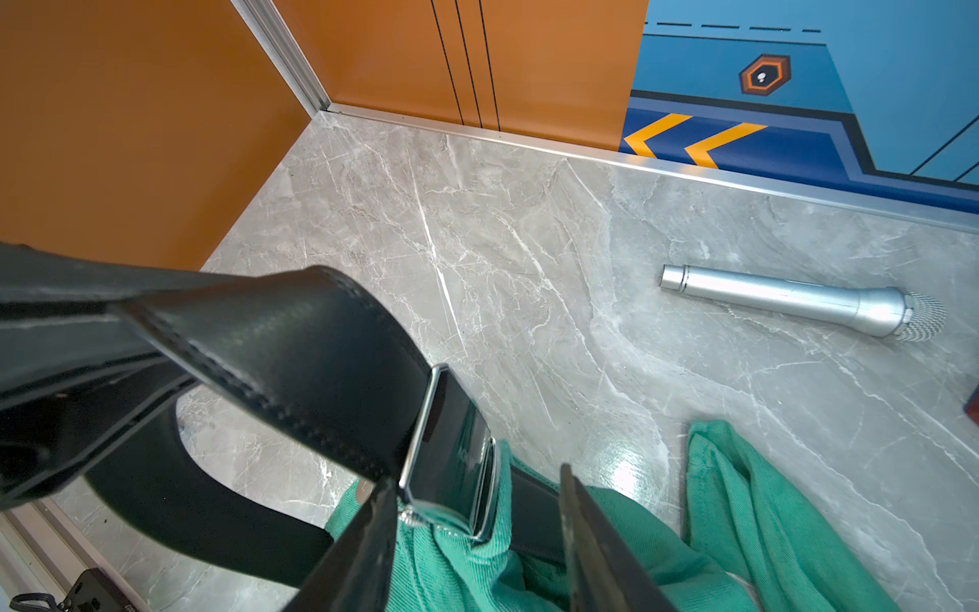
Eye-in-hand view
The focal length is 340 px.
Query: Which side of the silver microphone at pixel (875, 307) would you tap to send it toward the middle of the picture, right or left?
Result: right
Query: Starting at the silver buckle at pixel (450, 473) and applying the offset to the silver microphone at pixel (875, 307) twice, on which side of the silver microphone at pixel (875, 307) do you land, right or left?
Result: right
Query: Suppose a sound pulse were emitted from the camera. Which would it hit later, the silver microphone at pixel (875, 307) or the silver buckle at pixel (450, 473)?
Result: the silver microphone
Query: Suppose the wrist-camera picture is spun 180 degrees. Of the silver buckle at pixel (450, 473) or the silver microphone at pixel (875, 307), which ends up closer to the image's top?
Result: the silver buckle
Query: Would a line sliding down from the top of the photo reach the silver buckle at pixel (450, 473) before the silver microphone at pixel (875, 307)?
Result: no
